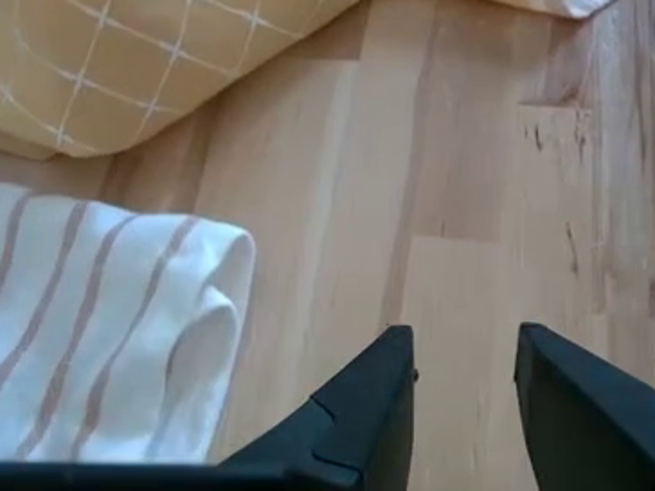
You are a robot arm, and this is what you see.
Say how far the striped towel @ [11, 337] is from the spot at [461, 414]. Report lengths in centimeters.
About 21.5 cm, straight-line.
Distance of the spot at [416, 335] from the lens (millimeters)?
Approximately 267 mm.
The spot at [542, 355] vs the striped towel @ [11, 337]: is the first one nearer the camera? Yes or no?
yes
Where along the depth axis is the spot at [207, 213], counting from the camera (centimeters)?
Around 31.6 cm.
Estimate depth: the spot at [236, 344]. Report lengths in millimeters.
280 mm from the camera.
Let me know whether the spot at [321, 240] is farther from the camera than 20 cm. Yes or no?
yes
